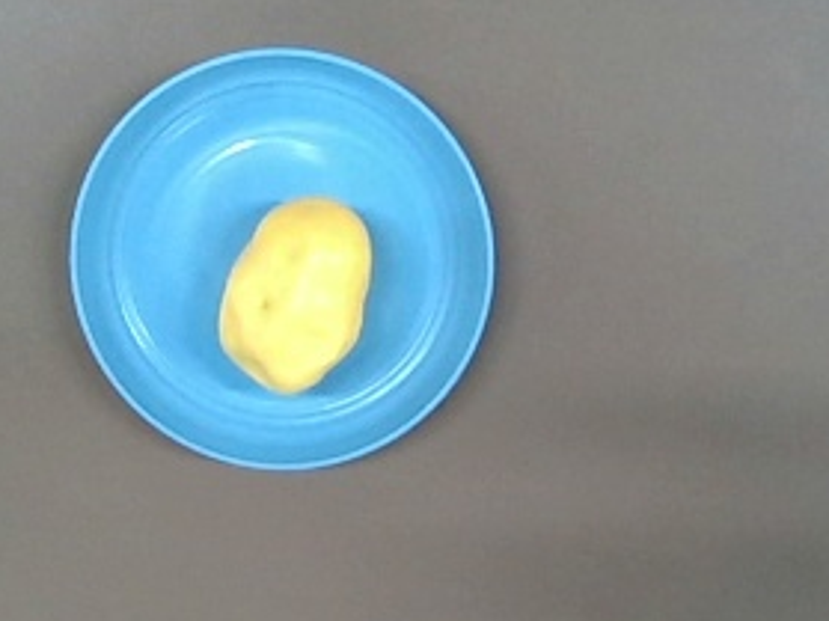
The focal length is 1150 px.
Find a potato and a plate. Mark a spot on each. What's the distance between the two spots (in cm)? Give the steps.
Potato: at (298, 292), depth ≈ 51.5 cm
Plate: at (135, 277), depth ≈ 55.5 cm
Offset in the image plane ≈ 8.2 cm
Depth offset = 55.5 − 51.5 = 4.0 cm
Total distance = √(offset in the image plane² + depth offset²) = √(8.2² + 4.0²) = 9.1 cm
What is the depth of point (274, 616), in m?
0.603
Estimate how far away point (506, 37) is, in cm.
54.7
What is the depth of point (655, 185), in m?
0.563
